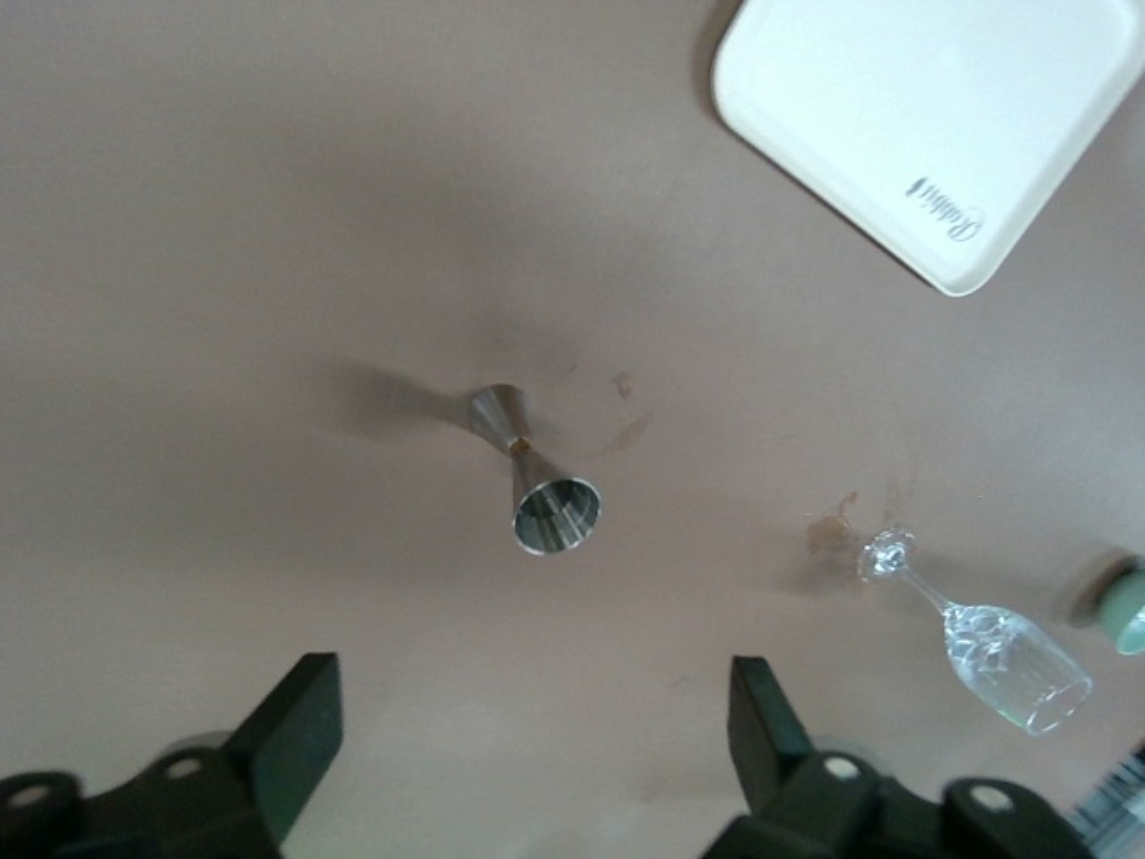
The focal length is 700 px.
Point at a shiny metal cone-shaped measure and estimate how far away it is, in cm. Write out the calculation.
Location: (555, 501)
Opposite edges: (513, 499), (597, 496)
Size in pixels = sqrt((597 - 513)^2 + (499 - 496)^2) = 84 px
Actual size: about 4.4 cm
Distance = focal length * actual size / size in pixels = 700 * 4.4 / 84 = 36.7 cm
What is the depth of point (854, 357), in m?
0.54
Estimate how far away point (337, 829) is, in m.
0.59
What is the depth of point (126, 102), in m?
0.29
